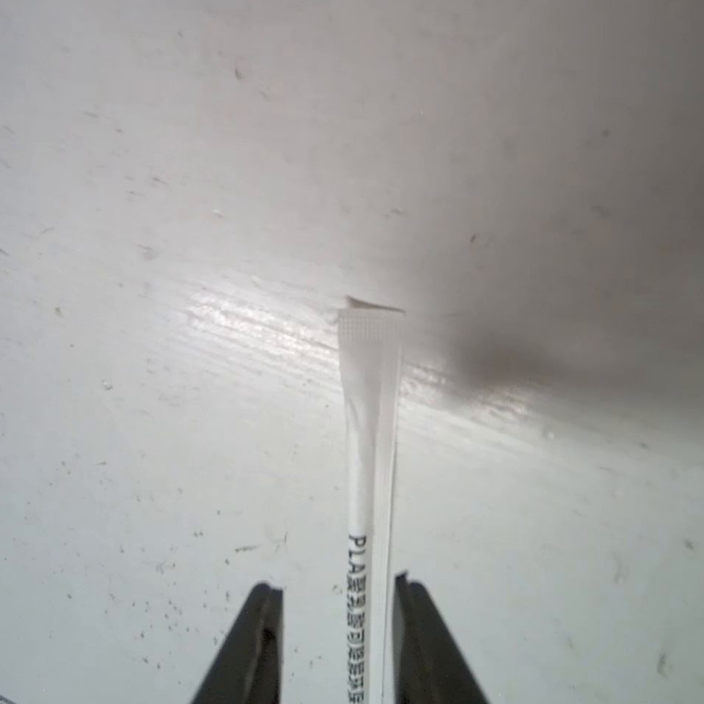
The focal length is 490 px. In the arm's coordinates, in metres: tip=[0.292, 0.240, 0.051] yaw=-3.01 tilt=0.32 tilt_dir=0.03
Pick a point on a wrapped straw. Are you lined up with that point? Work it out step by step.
Wrapped straw: pixel (369, 424)
Where the gripper would land: (384, 466)
Error right in the picture ≈ -0.005 m
Error up in the picture ≈ 0.012 m
Picture right, in the arm's axes = (cos(yaw), sin(yaw)) = (cos(-3.01), sin(-3.01)) = (-0.991, -0.131)
Picture up, in the arm's axes = (-sin(yaw), cos(yaw)) = (0.131, -0.991)
Move = error right · picture right + error up · picture up = -0.005 · (-0.991, -0.131) + 0.012 · (0.131, -0.991) = (0.007, -0.011) m
New position = tip + move = (0.292, 0.240) + (0.007, -0.011) = (0.299, 0.229) m
Length of the move = √(0.007² + (-0.011)²) = 0.013 m
Lined up (within 0.02 m)? 0.013 < 0.02, so yes
